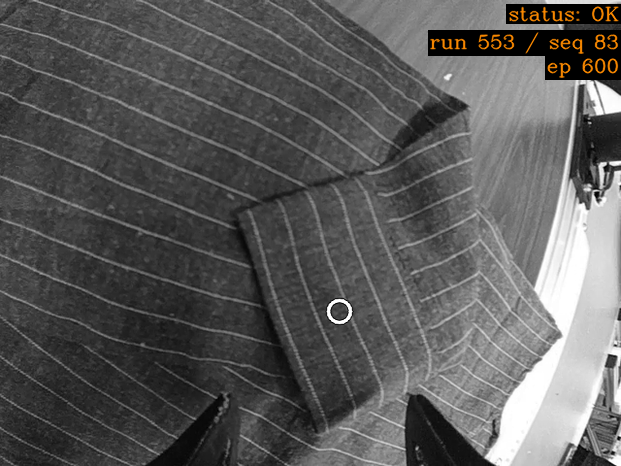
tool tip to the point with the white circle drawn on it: 3.6 cm
